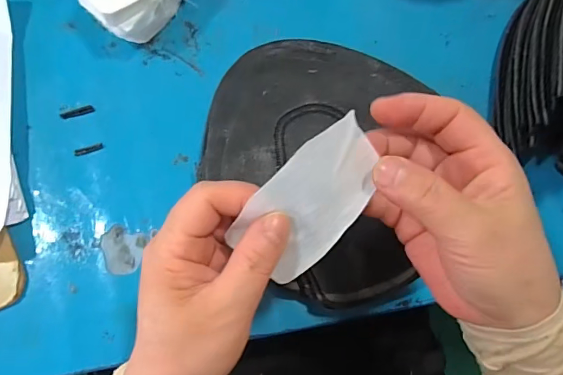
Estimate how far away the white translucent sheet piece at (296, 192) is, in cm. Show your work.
Opposite edges: (227, 245), (356, 116)
True size ~ 9.3 cm
Apparent size = sqrt((356 - 227)**2 + (245 - 116)**2) = 182 px
Focal length ~ 410 px
Depth = focal length * true size / apparent size = 410 * 9.3 / 182 = 21.0 cm
